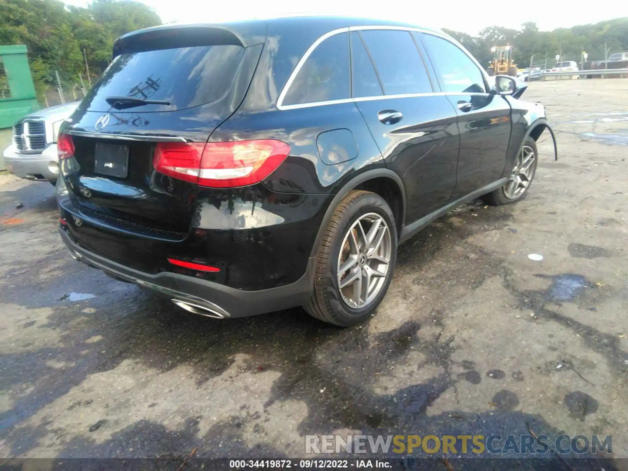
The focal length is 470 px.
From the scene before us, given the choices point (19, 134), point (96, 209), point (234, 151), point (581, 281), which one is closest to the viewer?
point (234, 151)

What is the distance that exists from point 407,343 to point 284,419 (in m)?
0.93

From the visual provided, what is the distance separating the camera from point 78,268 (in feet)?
13.7

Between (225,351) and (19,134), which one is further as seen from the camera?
(19,134)

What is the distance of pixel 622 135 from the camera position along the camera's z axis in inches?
366

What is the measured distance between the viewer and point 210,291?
2.38 meters

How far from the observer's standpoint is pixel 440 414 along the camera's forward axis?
2.29 m

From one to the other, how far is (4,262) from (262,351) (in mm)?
3081

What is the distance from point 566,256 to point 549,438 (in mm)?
2203

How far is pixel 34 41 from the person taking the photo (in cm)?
3028

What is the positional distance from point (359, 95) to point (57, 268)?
10.2 ft

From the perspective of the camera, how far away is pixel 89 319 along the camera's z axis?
3.33m

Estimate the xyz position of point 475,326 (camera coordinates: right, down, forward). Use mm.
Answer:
(1021, 575, 3006)

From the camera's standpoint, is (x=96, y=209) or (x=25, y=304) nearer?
(x=96, y=209)

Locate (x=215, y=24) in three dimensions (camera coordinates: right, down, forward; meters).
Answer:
(-0.53, -1.14, 2.56)

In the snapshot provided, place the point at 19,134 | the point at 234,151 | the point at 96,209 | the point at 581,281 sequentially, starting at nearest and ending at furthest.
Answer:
the point at 234,151, the point at 96,209, the point at 581,281, the point at 19,134

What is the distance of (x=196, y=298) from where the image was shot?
2.42m

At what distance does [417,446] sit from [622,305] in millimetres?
1950

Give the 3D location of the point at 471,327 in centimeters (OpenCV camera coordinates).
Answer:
(99, 58, 299)

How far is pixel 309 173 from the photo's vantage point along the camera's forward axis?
2.47 metres

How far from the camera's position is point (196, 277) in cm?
238

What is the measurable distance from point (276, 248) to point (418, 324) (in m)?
1.20
